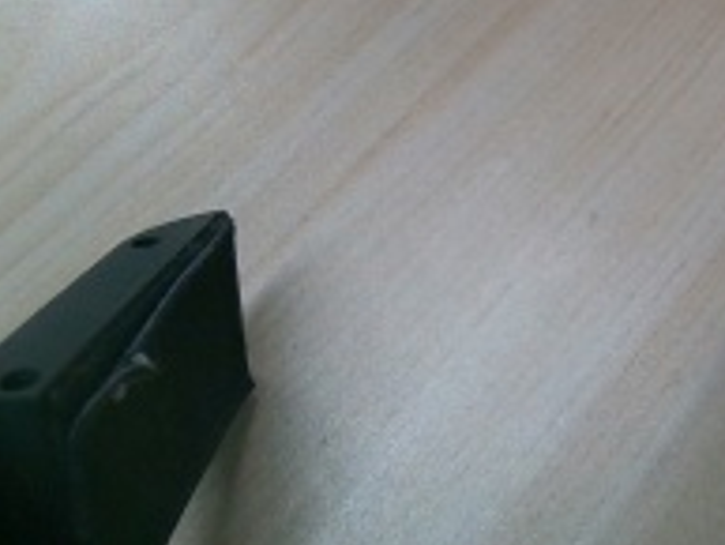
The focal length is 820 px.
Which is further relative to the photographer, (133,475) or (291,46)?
(291,46)

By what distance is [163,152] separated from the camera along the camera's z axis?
0.151m

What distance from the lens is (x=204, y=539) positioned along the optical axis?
0.125 meters

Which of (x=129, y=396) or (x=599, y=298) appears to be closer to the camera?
(x=129, y=396)

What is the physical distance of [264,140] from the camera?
0.490 ft

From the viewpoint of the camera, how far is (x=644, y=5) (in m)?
0.153

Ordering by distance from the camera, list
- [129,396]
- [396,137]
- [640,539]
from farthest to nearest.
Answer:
[396,137] > [640,539] > [129,396]

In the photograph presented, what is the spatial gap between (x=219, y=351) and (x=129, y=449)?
0.069ft

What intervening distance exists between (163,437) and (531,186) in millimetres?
80

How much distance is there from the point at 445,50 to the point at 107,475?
0.106m

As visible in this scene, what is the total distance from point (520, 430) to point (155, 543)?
2.37 inches

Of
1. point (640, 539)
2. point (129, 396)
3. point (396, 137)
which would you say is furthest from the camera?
point (396, 137)

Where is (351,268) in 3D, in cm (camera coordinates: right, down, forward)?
(-0.1, -0.1, 13.8)

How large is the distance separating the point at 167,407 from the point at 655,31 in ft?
0.383

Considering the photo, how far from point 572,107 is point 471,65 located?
0.021 metres

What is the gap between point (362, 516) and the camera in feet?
0.405

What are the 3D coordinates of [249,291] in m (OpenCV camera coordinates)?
(-0.018, 0.003, 0.139)

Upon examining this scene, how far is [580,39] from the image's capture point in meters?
0.151

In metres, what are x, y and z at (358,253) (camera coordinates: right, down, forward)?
(0.000, -0.003, 0.139)

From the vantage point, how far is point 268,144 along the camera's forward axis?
149 mm

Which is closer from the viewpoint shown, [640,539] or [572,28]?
[640,539]

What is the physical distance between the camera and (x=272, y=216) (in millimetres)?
144

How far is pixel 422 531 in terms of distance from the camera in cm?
12.2
